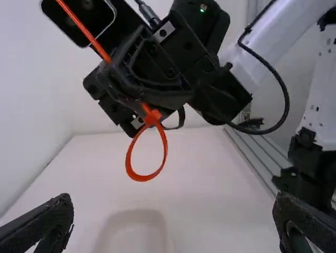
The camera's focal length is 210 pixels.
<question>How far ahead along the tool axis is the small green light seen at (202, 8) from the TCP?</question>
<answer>About 19 cm, forward only.</answer>
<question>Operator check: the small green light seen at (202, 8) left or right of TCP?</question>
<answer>I'm going with right.</answer>
